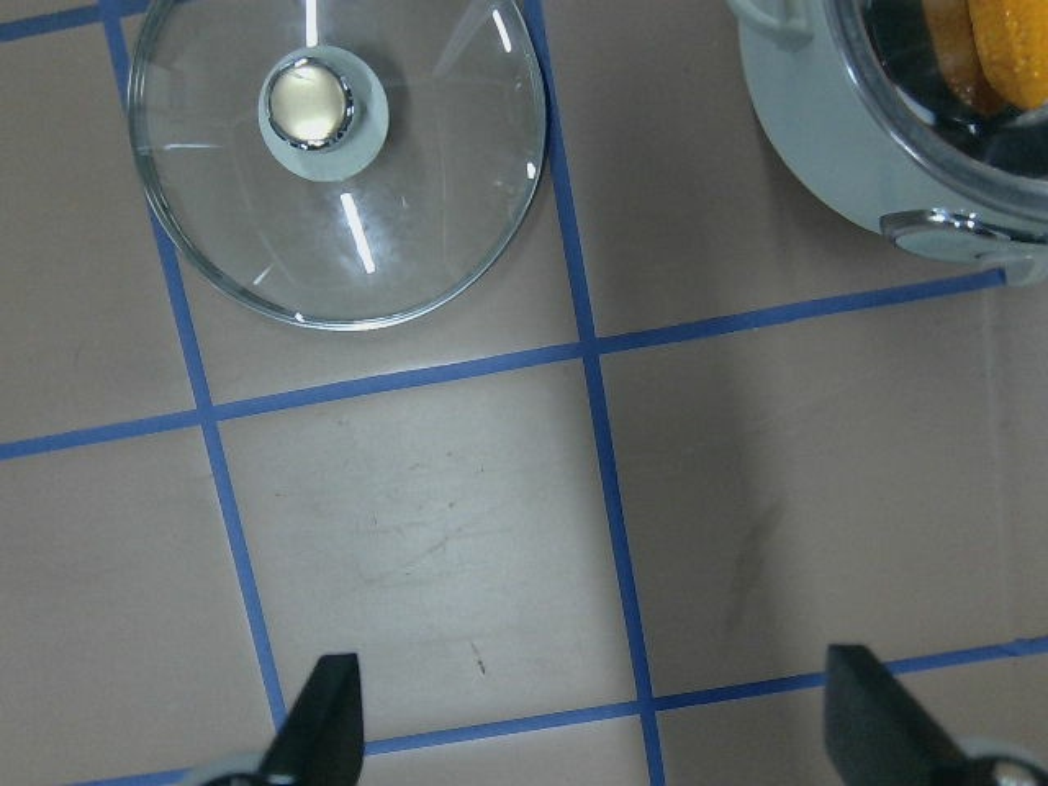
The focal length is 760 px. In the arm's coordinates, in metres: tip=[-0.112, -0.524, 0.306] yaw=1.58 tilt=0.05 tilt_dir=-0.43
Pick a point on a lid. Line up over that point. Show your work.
Lid: at (339, 151)
Going straight down, the gripper lands at: (560, 412)
Offset right in the picture ≈ -0.117 m
Offset up in the picture ≈ 0.149 m
Picture right, in the arm's axes = (cos(yaw), sin(yaw)) = (cos(1.58), sin(1.58)) = (-0.009, 1.000)
Picture up, in the arm's axes = (-sin(yaw), cos(yaw)) = (-1.000, -0.009)
Move = offset right · picture right + offset up · picture up = -0.117 · (-0.009, 1.000) + 0.149 · (-1.000, -0.009) = (-0.148, -0.118) m
New position = tip + move = (-0.112, -0.524) + (-0.148, -0.118) = (-0.260, -0.642) m
Distance to move = √((-0.148)² + (-0.118)²) = 0.189 m
Lined up before the move (within 0.02 m)? 0.189 ≥ 0.02, so no
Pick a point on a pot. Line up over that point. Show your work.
Pot: at (934, 164)
Going straight down, the gripper lands at: (560, 412)
Offset right in the picture ≈ 0.151 m
Offset up in the picture ≈ 0.128 m
Picture right, in the arm's axes = (cos(yaw), sin(yaw)) = (cos(1.58), sin(1.58)) = (-0.009, 1.000)
Picture up, in the arm's axes = (-sin(yaw), cos(yaw)) = (-1.000, -0.009)
Move = offset right · picture right + offset up · picture up = 0.151 · (-0.009, 1.000) + 0.128 · (-1.000, -0.009) = (-0.129, 0.150) m
New position = tip + move = (-0.112, -0.524) + (-0.129, 0.150) = (-0.241, -0.374) m
Distance to move = √((-0.129)² + 0.150²) = 0.198 m
Lined up before the move (within 0.02 m)? 0.198 ≥ 0.02, so no
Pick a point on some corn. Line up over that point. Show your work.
Corn: at (1009, 28)
Going straight down, the gripper lands at: (560, 412)
Offset right in the picture ≈ 0.209 m
Offset up in the picture ≈ 0.197 m
Picture right, in the arm's axes = (cos(yaw), sin(yaw)) = (cos(1.58), sin(1.58)) = (-0.009, 1.000)
Picture up, in the arm's axes = (-sin(yaw), cos(yaw)) = (-1.000, -0.009)
Move = offset right · picture right + offset up · picture up = 0.209 · (-0.009, 1.000) + 0.197 · (-1.000, -0.009) = (-0.199, 0.207) m
New position = tip + move = (-0.112, -0.524) + (-0.199, 0.207) = (-0.311, -0.317) m
Distance to move = √((-0.199)² + 0.207²) = 0.287 m
Lined up before the move (within 0.02 m)? 0.287 ≥ 0.02, so no
